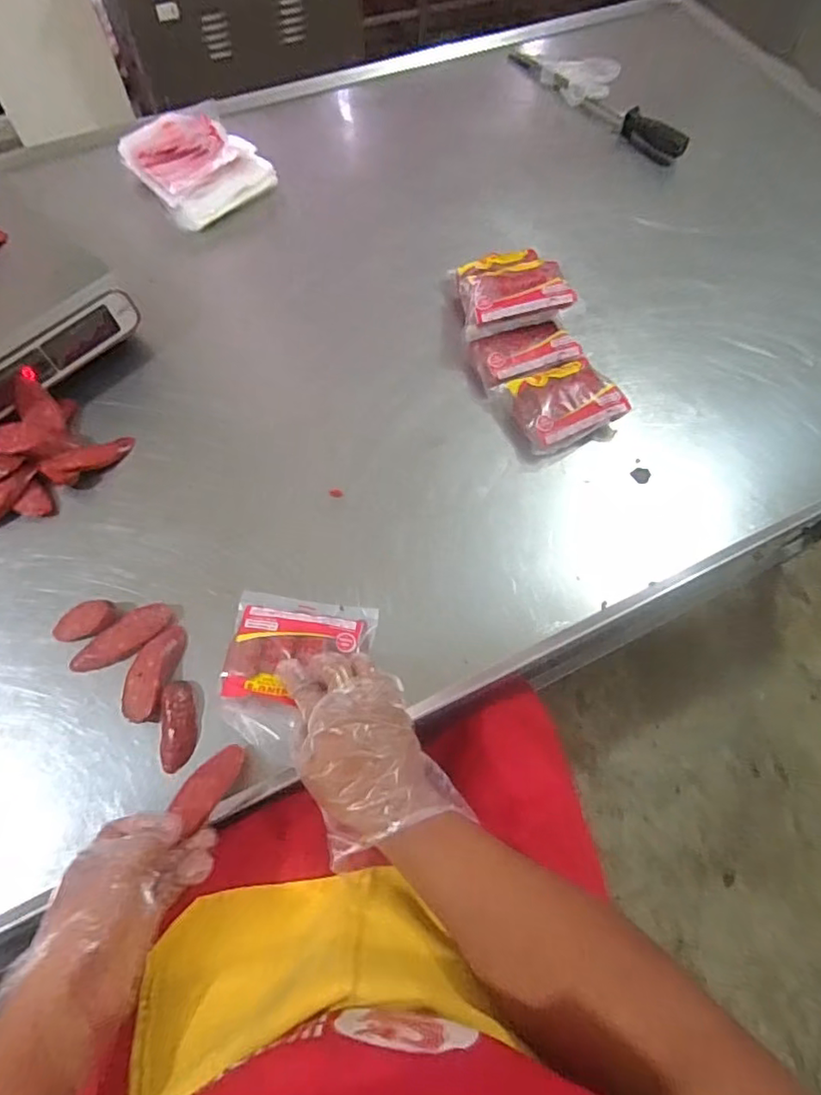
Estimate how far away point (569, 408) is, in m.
0.714
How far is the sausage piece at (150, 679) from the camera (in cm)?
59.1
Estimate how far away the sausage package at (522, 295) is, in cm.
79.0
